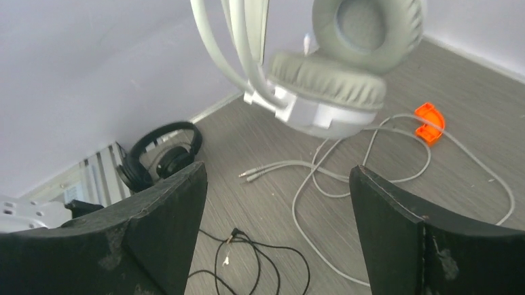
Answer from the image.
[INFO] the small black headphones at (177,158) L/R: Left
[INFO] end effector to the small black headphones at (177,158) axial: 22 centimetres
